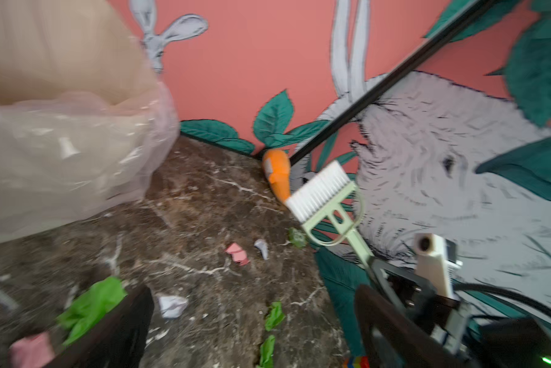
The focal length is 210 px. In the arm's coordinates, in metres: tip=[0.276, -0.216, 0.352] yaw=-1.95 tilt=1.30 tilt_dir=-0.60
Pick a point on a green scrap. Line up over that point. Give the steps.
Green scrap: at (105, 294)
Going straight down, the gripper lands at: (91, 358)
Gap right in the picture ≈ -0.016 m, after correcting for the viewing angle (in raw pixels, the point is right of the landing spot)
Gap up in the picture ≈ 0.071 m
Picture right, in the arm's axes = (cos(yaw), sin(yaw)) = (cos(-1.95), sin(-1.95)) = (-0.370, -0.929)
Picture up, in the arm's axes = (-sin(yaw), cos(yaw)) = (0.929, -0.370)
Move = gap right × picture right + gap up × picture up = -0.016 × (-0.370, -0.929) + 0.071 × (0.929, -0.370) = (0.072, -0.011) m
Goal = tip + move = (0.276, -0.216) + (0.072, -0.011) = (0.348, -0.227) m
Distance to move = √(0.072² + (-0.011)²) = 0.073 m
Lined up before the move (within 0.02 m)? 0.073 ≥ 0.02, so no
